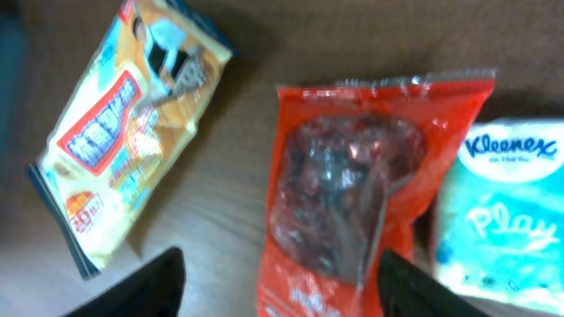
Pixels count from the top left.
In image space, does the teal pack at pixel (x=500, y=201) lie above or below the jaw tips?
Above.

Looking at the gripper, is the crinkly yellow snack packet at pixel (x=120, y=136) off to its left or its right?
Left.

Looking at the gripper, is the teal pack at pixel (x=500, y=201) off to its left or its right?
Right.

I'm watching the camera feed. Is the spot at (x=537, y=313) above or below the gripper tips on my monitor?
Below.

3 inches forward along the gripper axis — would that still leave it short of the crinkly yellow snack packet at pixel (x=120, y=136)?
Yep.

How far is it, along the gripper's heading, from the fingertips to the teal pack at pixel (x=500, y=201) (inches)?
0.9 inches.

